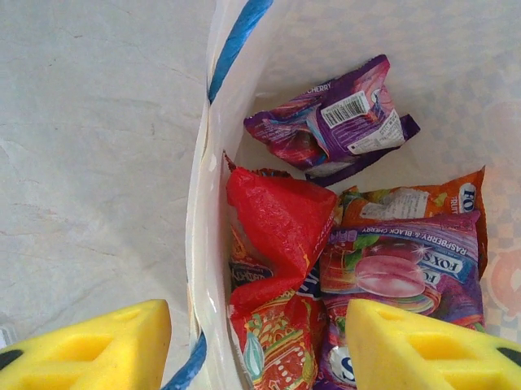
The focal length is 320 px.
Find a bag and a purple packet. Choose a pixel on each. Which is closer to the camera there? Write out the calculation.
Bag: at (453, 52), depth ≈ 20.8 cm
Purple packet: at (343, 125), depth ≈ 25.8 cm
Depths: 20.8 < 25.8
Closer: bag
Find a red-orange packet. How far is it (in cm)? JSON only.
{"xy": [457, 197], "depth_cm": 26.9}
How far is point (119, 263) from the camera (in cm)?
32.8
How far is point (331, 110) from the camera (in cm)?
25.1
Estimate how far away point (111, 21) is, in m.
0.37
